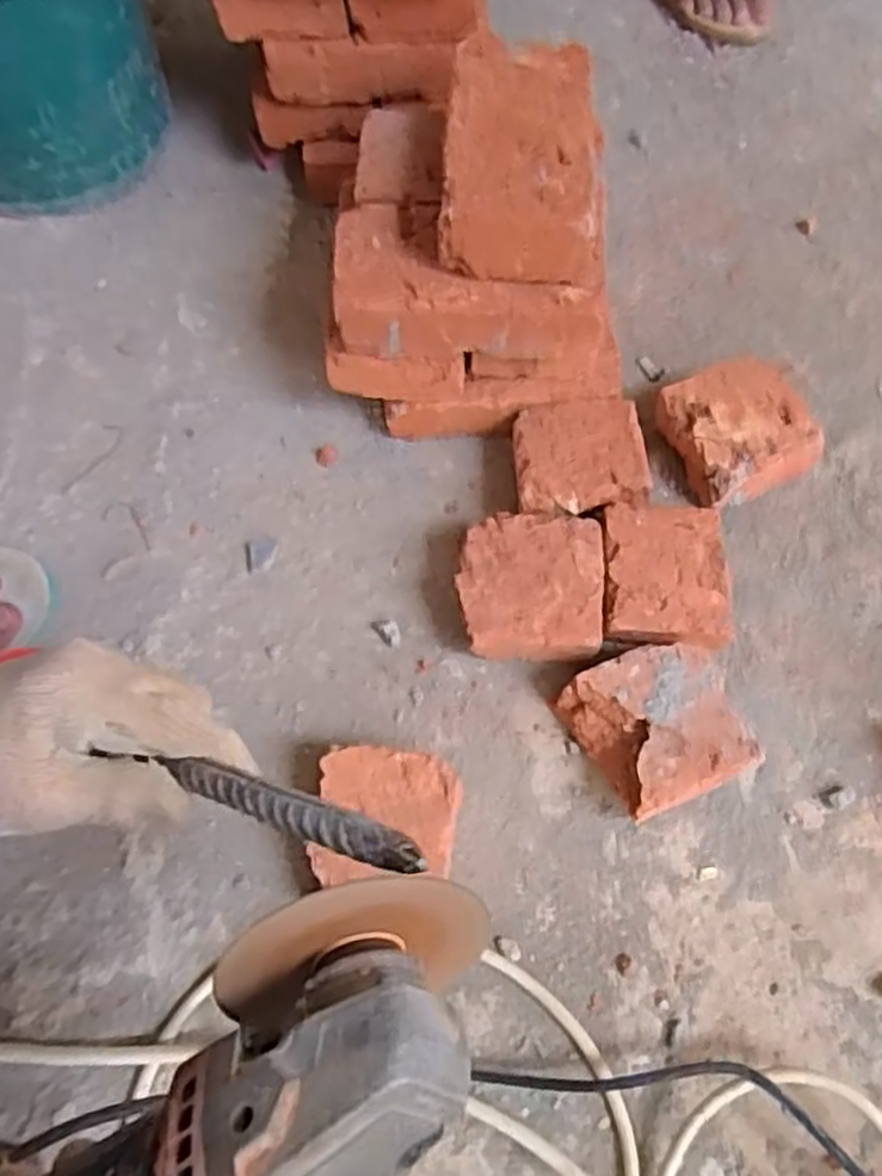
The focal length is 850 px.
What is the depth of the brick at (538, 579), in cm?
65.2
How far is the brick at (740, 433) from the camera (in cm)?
72.3
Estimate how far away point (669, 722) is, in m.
0.59
